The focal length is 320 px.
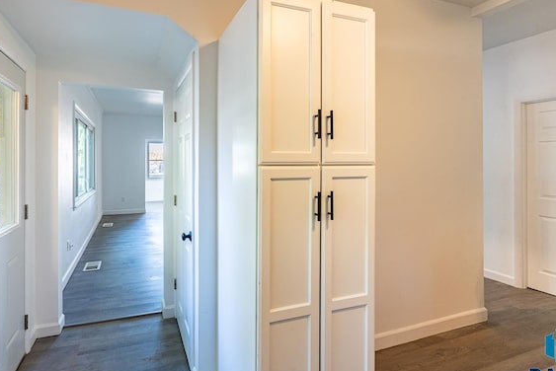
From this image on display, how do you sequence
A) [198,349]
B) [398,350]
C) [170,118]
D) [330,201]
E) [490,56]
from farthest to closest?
[490,56] → [170,118] → [398,350] → [198,349] → [330,201]

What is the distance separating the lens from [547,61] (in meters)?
3.39

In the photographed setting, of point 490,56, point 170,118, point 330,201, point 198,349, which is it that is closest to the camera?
point 330,201

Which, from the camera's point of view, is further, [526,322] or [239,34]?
[526,322]

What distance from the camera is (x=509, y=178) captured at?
3.76 meters

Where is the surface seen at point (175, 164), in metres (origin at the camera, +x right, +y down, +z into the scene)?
(-0.97, -0.20, 2.98)

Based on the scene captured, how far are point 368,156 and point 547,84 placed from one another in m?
3.18

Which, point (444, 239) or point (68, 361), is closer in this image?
point (68, 361)

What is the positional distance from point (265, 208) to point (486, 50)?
4.08m

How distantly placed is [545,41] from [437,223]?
97.2 inches

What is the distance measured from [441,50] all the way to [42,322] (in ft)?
13.1

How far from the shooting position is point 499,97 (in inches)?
150

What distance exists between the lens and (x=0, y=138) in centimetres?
195

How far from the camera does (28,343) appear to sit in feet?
7.93

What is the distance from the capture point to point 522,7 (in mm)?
2825

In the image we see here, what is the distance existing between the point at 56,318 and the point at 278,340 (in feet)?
7.46

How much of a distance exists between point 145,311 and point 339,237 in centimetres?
246

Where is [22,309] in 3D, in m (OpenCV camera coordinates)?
(-1.87, 0.90, 2.31)

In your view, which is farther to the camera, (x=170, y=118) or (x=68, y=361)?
(x=170, y=118)

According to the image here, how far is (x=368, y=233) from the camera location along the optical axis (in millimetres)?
1549

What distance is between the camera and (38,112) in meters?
2.46

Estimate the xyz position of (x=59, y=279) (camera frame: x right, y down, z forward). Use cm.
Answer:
(-183, 79, 265)

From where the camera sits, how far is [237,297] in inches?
63.1
